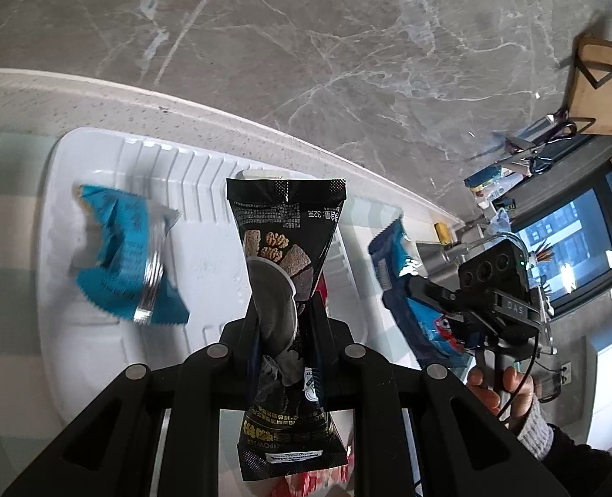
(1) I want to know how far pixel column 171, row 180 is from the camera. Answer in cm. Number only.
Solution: 19.8
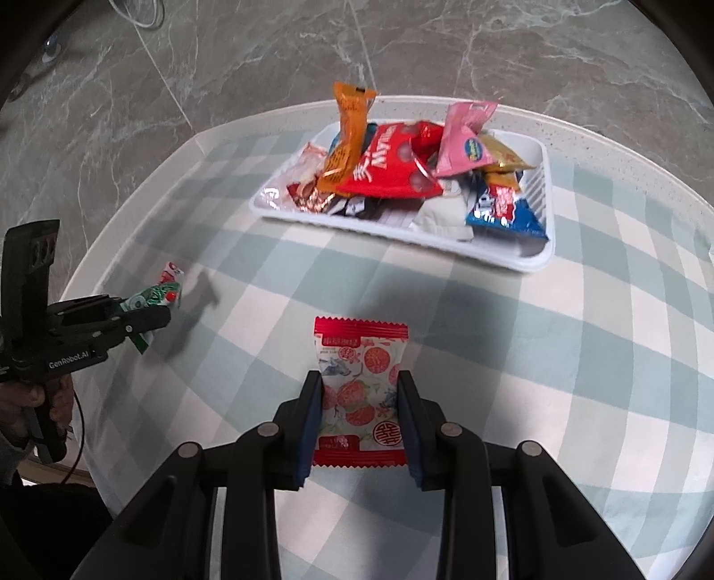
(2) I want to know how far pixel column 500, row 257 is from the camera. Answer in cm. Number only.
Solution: 15.0
